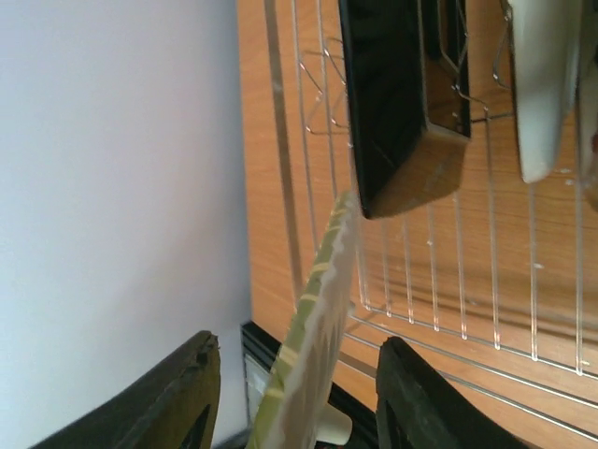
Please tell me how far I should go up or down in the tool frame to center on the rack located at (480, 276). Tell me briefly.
Move 12.9 centimetres down.
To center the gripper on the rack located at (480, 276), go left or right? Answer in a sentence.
The lateral correction needed for the rack is to the right.
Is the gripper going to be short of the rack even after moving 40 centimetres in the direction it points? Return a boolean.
False
